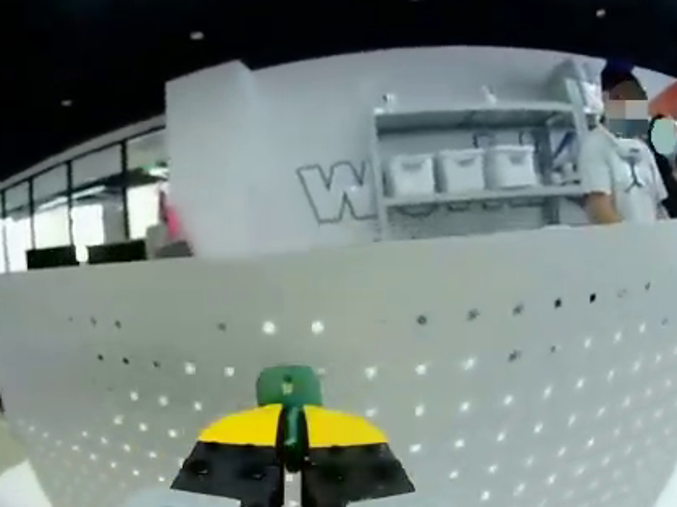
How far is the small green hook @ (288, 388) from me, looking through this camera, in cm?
12 centimeters.

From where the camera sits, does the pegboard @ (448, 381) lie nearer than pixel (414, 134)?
Yes.

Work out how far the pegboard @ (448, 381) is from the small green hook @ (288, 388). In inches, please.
4 inches.

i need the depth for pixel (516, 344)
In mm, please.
159 millimeters.

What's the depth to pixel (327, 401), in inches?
7 inches.

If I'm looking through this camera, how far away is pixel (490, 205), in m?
2.46 meters.

